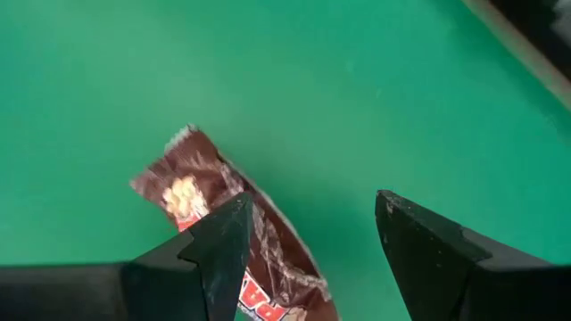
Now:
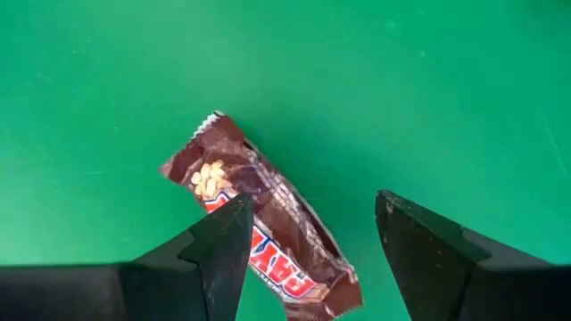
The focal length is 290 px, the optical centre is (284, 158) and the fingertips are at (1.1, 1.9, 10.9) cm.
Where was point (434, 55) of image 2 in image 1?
[389, 93]
